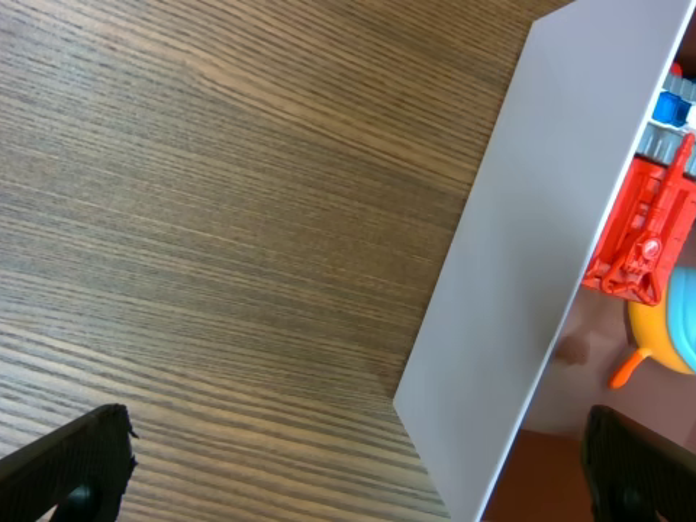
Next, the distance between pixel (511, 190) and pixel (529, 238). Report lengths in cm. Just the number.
2.9
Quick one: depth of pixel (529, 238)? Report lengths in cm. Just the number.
16.0
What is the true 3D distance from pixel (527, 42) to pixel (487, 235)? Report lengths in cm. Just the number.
9.1
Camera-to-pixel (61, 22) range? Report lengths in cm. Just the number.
18.0
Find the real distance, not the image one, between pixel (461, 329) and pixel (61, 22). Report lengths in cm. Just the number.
19.5
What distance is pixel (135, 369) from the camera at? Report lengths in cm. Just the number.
21.3
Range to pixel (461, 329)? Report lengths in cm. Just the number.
18.8
